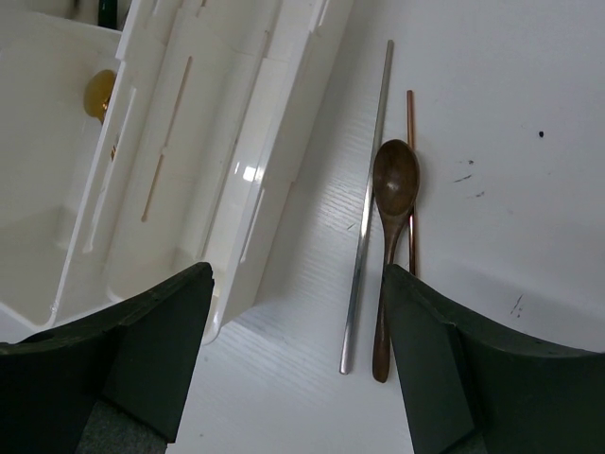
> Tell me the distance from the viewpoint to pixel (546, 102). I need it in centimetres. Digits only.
22.5
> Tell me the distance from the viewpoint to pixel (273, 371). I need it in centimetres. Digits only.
27.9
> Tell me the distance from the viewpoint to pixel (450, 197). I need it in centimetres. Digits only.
24.2
